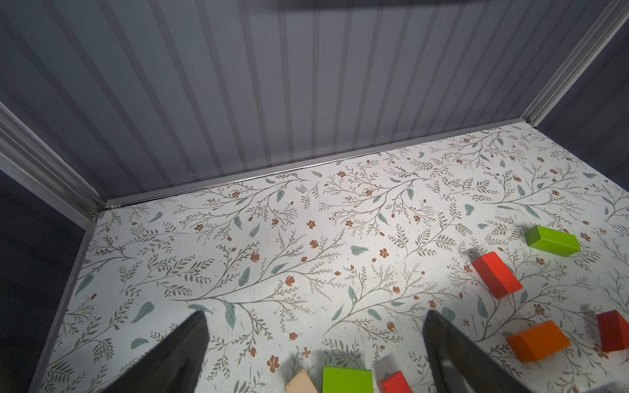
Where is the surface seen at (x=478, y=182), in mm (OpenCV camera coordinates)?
(374, -30, 502)

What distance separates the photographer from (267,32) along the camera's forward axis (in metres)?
0.348

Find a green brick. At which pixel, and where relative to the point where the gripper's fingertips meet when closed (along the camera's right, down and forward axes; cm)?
(552,240), offset (41.4, 2.2, 28.7)

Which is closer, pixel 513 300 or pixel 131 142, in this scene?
pixel 513 300

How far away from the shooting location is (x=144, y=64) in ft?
1.083

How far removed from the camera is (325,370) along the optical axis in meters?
0.265

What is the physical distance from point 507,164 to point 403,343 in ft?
1.619

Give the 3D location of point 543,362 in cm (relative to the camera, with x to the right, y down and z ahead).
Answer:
(31.4, 21.3, 30.1)

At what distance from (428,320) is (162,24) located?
0.431m

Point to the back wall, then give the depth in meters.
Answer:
(272, 85), 0.409 meters

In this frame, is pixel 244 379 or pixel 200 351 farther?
pixel 244 379

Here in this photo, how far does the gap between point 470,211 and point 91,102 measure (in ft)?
2.294

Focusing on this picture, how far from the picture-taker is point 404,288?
356 millimetres

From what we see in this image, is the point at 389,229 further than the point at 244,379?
Yes

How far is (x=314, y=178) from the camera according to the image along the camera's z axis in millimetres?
496

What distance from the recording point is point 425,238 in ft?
1.350

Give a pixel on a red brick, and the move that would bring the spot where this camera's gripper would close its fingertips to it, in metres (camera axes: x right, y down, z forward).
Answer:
[497, 274], offset (0.286, 0.064, 0.249)

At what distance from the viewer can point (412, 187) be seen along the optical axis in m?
0.489

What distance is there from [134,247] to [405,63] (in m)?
0.615

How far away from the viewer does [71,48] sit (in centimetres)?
29.5
